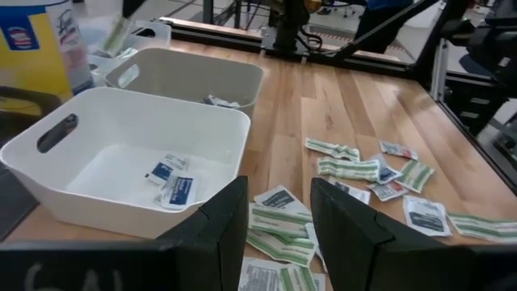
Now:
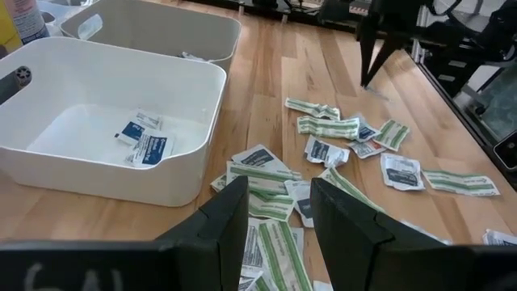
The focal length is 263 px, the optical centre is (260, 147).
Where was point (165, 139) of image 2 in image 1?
[191, 180]
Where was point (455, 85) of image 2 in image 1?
[478, 122]
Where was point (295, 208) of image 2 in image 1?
[316, 253]
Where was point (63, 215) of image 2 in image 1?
hidden
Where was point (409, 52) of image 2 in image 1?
[428, 91]
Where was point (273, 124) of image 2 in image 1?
[293, 165]
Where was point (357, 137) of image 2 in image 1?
[378, 178]
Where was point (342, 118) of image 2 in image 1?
[362, 159]
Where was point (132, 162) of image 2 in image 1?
[160, 201]
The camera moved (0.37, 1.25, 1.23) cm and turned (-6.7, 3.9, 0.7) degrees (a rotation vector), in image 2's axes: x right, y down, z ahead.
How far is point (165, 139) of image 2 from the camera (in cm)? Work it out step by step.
Match in image 1: (191, 180)
Lens distortion: small
Without the rotation = (191, 180) rotated by (6.7, -3.9, -0.7) degrees = (172, 150)
Disparity in y = 150 − 139 = 11 px
Pixels from centre = 150 − 147 = 3 px
Depth = (focal length × move down − pixels from centre × move ahead) / disparity = (263 × 1.25 − 3 × 1.23) / 11 = (328.75 − 3.69) / 11 = 325.06 / 11 = 29.6 cm
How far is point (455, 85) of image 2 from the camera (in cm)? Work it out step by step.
Match in image 1: (478, 122)
Lens distortion: small
Without the rotation = (478, 122) rotated by (6.7, -3.9, -0.7) degrees = (452, 90)
Disparity in y = 90 − 85 = 5 px, too small to triangulate
Depth ≈ 72.4 cm
